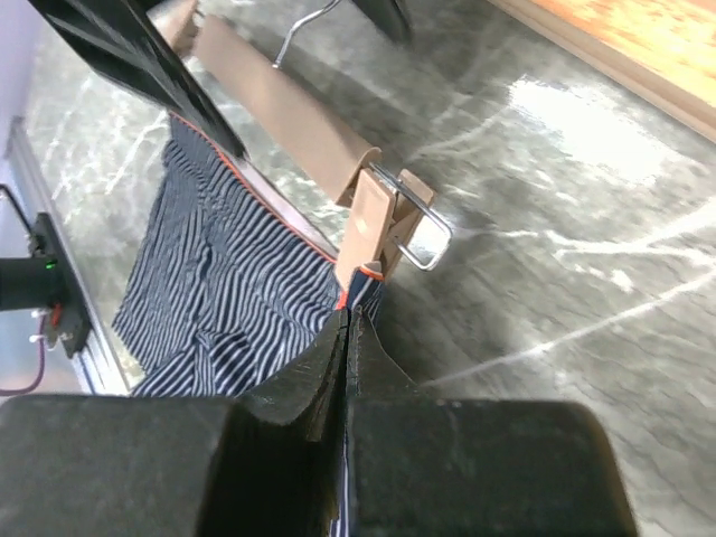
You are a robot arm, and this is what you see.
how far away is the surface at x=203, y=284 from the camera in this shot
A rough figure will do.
337 millimeters
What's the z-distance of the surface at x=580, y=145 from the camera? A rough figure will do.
173 millimeters
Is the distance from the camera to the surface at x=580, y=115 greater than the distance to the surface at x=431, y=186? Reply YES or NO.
NO
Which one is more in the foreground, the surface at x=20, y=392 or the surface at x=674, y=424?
the surface at x=674, y=424
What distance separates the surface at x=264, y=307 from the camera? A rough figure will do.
291 millimeters
